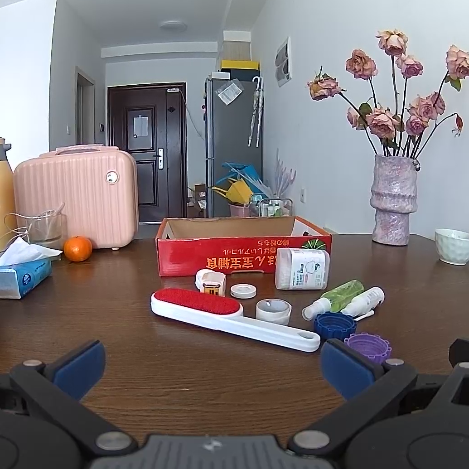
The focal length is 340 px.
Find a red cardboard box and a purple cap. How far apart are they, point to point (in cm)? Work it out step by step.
Red cardboard box: at (227, 244), depth ~ 59.9 cm
Purple cap: at (375, 348), depth ~ 33.1 cm
Offset across the image ~ 19.6 cm
Depth offset = 59.9 - 33.1 = 26.8 cm
Total distance = sqrt(offset across the image**2 + depth offset**2) = sqrt(19.6**2 + 26.8**2) = 33.2 cm
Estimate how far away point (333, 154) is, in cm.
166.1
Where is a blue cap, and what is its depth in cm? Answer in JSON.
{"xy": [332, 326], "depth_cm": 40.4}
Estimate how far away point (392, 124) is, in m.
0.623
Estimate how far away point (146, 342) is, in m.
0.392
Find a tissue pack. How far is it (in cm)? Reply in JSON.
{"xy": [15, 281], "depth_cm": 49.1}
